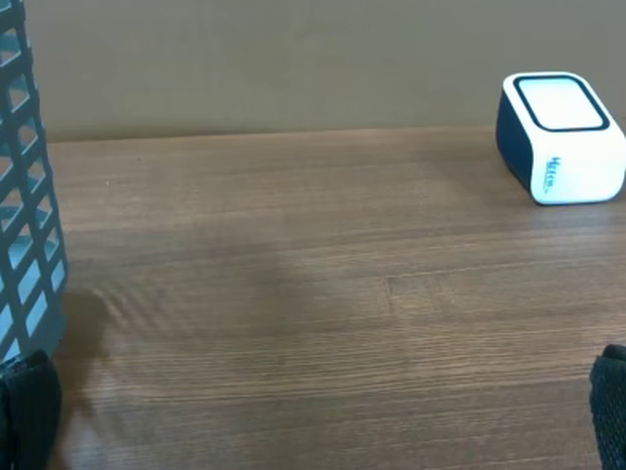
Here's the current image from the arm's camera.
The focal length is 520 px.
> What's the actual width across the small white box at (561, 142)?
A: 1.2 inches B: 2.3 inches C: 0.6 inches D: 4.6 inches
D
